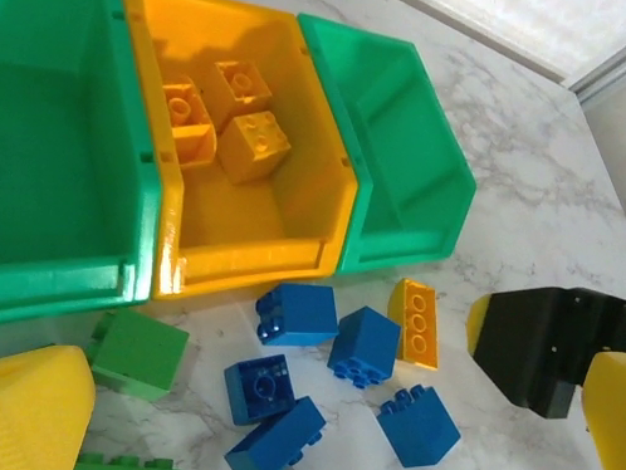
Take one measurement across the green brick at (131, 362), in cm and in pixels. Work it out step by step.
True size ≈ 3.9 cm
Edges: (121, 390), (148, 316)
Size in the image = √((148 − 121)² + (390 − 316)²) = 79 px
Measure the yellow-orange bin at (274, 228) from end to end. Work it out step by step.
True size ≈ 18.2 cm
Edges: (230, 1), (259, 283)
Size in the image = √((259 − 230)² + (283 − 1)²) = 283 px
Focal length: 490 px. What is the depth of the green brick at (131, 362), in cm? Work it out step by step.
Depth = focal length × true size ÷ size in the image = 490 × 3.9 ÷ 79 = 24.2 cm
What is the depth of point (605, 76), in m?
0.81
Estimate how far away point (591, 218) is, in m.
0.65
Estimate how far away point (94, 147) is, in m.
0.29
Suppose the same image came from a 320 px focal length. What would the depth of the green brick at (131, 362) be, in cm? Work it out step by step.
Depth = focal length × true size ÷ size in the image = 320 × 3.9 ÷ 79 = 15.8 cm
